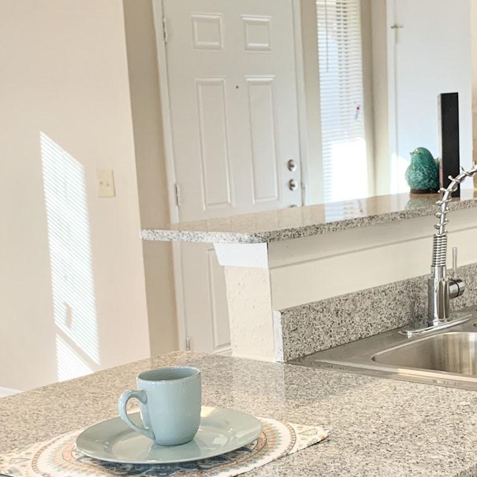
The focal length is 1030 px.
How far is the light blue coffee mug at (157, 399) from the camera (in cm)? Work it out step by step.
Edges: (118, 406), (201, 406)
Real span ≈ 11.0 cm
Span in pixels = 201 - 118 = 83 px
Depth = focal length · real span / span in pixels = 1030 · 11.0 / 83 = 136.5 cm
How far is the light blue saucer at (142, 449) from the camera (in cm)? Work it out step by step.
Edges: (76, 449), (261, 426)
Real span ≈ 25.1 cm
Span in pixels = √((261 - 76)² + (449 - 426)²) = 186 px
Depth = focal length · real span / span in pixels = 1030 · 25.1 / 186 = 139.0 cm
